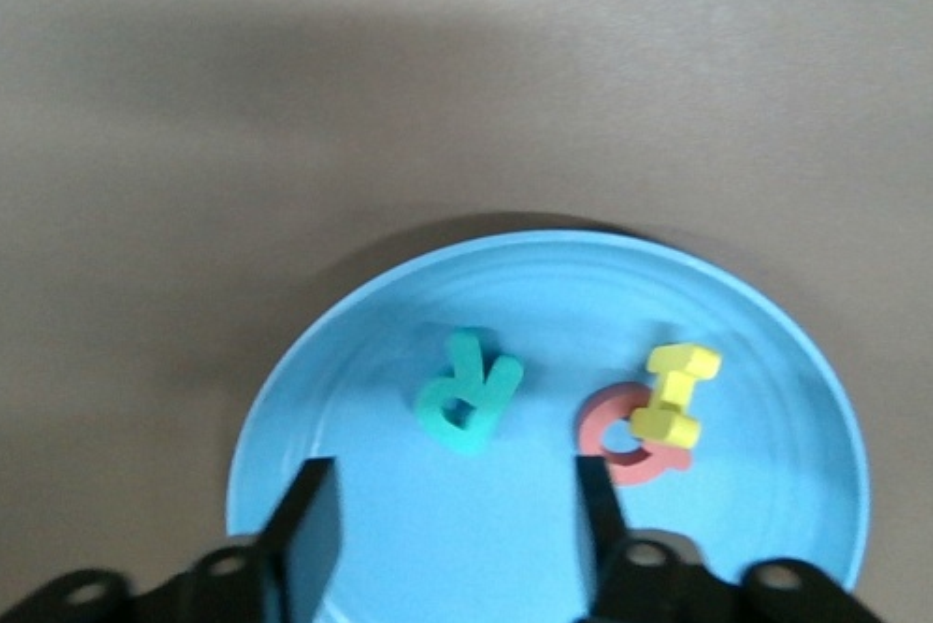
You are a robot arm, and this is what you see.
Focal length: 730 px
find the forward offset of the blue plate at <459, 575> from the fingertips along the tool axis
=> roughly 74 millimetres
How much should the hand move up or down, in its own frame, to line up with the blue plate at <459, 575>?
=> 69 millimetres down
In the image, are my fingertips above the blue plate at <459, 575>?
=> yes
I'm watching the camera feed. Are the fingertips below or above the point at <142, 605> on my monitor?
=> above
